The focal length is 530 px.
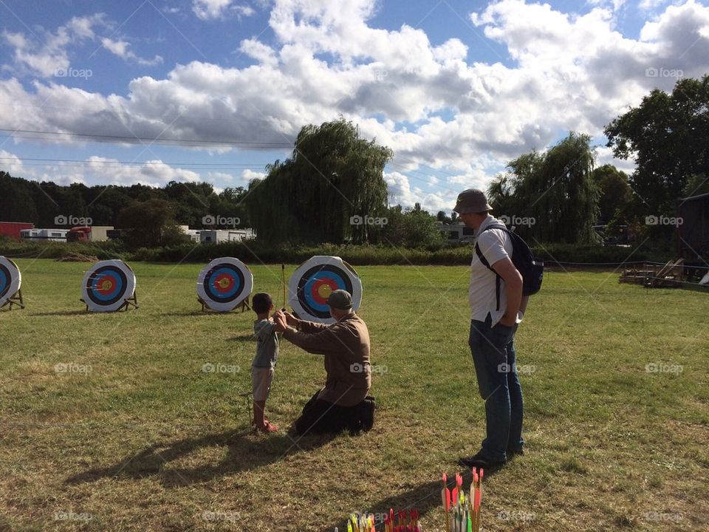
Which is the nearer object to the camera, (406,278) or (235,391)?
(235,391)

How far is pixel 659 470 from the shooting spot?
406cm

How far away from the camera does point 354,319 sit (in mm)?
4758

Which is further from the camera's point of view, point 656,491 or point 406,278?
point 406,278

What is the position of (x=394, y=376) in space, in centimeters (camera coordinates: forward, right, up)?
(689, 53, -144)

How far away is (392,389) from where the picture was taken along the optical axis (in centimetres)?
631

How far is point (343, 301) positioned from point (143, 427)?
2334mm

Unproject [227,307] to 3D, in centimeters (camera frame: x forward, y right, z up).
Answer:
(1306, -315, -103)

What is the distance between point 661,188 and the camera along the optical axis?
124 ft

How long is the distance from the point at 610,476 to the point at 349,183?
1297 inches

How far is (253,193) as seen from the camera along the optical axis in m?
38.5

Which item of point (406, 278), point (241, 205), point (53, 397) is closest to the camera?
point (53, 397)

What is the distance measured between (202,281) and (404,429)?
965 cm

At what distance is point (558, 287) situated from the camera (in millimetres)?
20109

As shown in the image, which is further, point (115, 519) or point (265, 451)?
point (265, 451)

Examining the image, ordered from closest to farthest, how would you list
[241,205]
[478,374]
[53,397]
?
[478,374] → [53,397] → [241,205]

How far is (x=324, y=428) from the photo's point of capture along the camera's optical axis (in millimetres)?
4762

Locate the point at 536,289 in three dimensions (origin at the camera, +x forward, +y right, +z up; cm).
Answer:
(393, 136, -17)

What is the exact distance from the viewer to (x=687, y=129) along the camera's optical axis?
36.0 m

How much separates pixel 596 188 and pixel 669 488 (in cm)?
3722

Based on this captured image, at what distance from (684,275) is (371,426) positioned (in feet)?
73.2

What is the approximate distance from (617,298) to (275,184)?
26422mm

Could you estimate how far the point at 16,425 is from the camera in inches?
202
